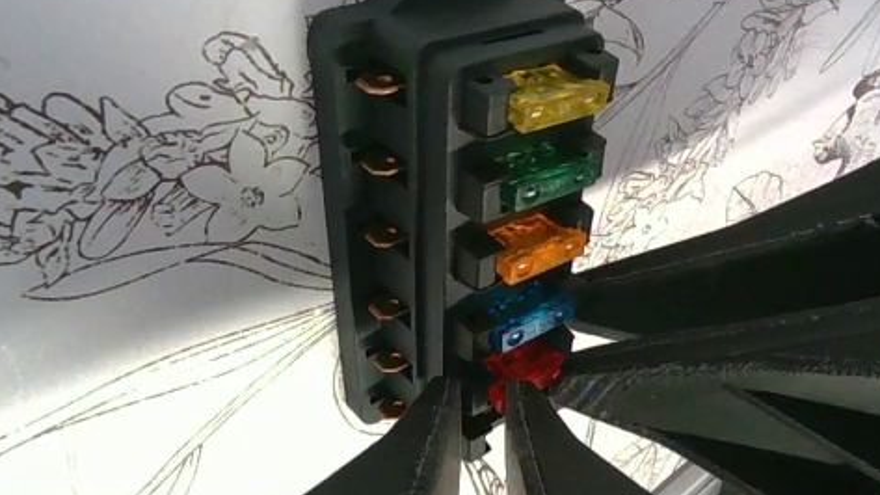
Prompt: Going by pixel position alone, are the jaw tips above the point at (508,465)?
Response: Yes.

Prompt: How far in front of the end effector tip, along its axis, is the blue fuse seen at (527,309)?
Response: 0.9 cm.

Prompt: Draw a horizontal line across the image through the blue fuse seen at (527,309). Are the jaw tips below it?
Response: Yes.

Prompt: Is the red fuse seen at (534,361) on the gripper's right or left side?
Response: Right.

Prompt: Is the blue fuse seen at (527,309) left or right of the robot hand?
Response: Right.

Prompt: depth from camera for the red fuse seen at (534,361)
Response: 15.0 cm.

